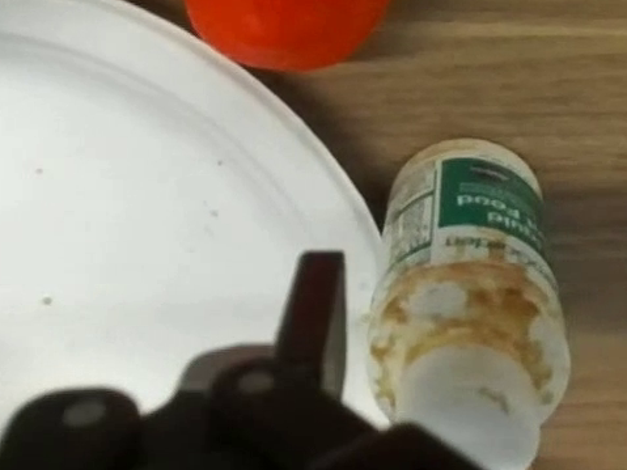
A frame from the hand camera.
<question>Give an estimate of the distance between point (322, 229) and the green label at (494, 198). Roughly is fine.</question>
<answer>5 centimeters.</answer>
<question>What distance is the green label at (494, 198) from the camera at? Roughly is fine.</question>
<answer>22 centimeters.</answer>
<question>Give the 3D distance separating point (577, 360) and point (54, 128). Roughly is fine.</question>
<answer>16 centimeters.</answer>
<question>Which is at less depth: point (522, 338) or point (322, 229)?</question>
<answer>Point (522, 338).</answer>
